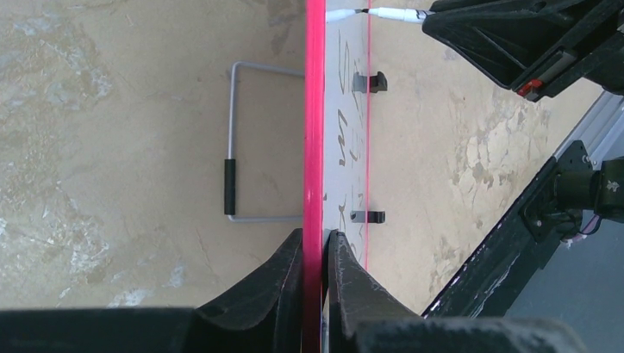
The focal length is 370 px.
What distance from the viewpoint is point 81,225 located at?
0.311 meters

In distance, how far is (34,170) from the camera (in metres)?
0.298

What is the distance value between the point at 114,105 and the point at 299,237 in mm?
259

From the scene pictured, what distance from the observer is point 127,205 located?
0.325m

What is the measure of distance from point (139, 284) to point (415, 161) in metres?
0.331

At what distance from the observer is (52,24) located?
0.302 metres

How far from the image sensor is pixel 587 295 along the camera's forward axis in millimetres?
627

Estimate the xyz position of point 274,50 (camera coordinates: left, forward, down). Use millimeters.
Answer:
(37, 380, -128)

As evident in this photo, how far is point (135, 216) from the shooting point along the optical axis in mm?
328

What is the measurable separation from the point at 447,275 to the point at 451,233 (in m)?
0.057

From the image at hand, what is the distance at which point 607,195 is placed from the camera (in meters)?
0.474

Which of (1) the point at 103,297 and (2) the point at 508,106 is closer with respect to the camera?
(1) the point at 103,297

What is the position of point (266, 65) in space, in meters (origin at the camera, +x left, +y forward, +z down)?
(0.044, 0.374, -0.112)

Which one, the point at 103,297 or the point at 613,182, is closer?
the point at 103,297

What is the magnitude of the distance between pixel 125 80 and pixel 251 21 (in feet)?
0.424

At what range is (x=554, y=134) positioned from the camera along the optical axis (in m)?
0.591

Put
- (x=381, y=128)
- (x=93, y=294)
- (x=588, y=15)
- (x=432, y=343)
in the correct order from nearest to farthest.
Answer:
(x=432, y=343)
(x=588, y=15)
(x=93, y=294)
(x=381, y=128)

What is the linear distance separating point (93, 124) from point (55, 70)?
0.158 ft

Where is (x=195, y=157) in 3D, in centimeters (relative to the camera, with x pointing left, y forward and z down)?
(10.6, 34.8, -1.8)

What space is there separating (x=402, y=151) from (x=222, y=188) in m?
0.222

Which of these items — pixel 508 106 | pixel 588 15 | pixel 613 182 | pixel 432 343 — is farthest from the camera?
pixel 508 106

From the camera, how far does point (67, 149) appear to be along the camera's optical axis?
30.7cm
